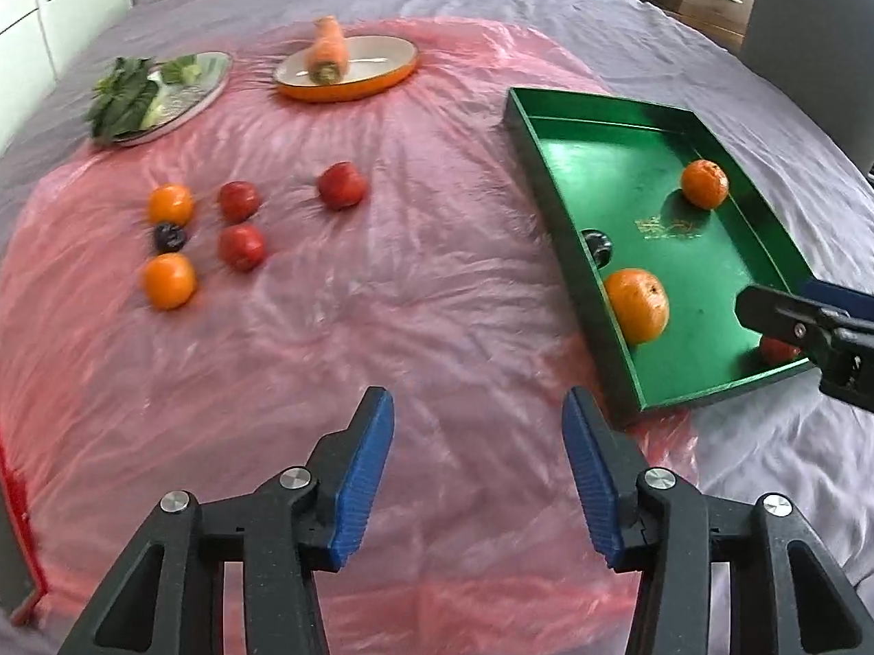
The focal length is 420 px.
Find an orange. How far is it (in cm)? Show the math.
Pixel: (637, 297)
Edge pixels: (626, 268), (654, 339)
Apparent span = sqrt((654 - 626)^2 + (339 - 268)^2) = 76 px
Actual span ≈ 4.3 cm
Depth = focal length * actual span / apparent span = 420 * 4.3 / 76 = 23.8 cm
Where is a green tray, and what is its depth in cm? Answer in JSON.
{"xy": [603, 164], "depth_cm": 34.7}
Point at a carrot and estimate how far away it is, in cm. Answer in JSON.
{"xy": [328, 55], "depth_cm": 37.2}
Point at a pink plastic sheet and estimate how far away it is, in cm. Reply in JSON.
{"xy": [431, 291], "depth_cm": 24.6}
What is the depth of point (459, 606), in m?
0.148
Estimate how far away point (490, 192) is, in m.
0.300
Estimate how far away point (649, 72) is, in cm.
51.4
